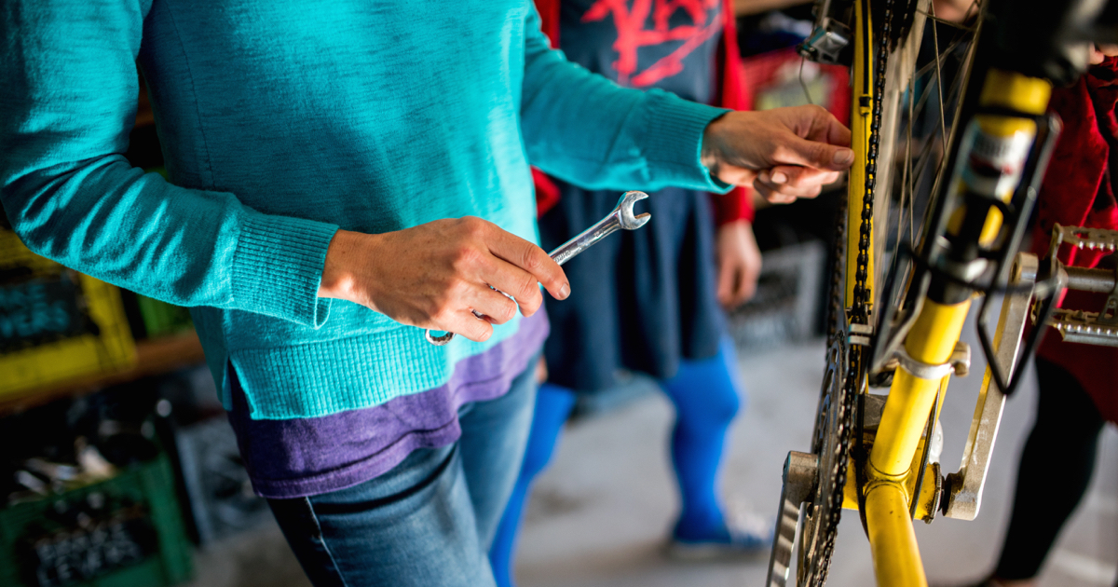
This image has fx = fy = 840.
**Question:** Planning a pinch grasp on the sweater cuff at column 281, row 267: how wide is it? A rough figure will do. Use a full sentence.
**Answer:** Measured across, the sweater cuff at column 281, row 267 comes to 78mm.

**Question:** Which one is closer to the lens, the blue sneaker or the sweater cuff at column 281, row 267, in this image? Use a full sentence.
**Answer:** The nearer to the camera, of the blue sneaker and the sweater cuff at column 281, row 267, is the sweater cuff.

